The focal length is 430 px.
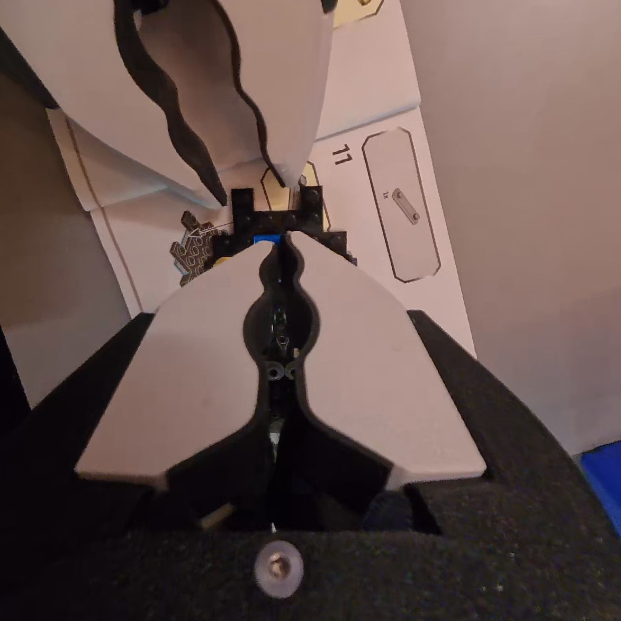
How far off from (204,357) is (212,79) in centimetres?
10.8

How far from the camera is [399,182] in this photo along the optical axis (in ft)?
0.50

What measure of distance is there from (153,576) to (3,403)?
0.599 ft

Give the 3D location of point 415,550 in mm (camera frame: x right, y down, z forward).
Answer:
(12, 28, 55)

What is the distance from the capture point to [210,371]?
0.08m

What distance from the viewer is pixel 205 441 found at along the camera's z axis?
6.9 cm

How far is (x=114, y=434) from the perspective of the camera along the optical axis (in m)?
0.07

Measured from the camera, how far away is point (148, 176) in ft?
0.49

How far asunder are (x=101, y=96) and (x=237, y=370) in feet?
0.25

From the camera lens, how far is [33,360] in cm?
17.8

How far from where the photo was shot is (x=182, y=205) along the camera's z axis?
154 mm

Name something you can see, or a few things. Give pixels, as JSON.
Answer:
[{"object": "blue brick", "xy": [269, 237]}]

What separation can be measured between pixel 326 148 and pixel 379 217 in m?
0.03

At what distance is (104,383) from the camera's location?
0.08m

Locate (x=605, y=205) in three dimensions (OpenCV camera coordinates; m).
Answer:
(0.102, -0.038, 0.154)
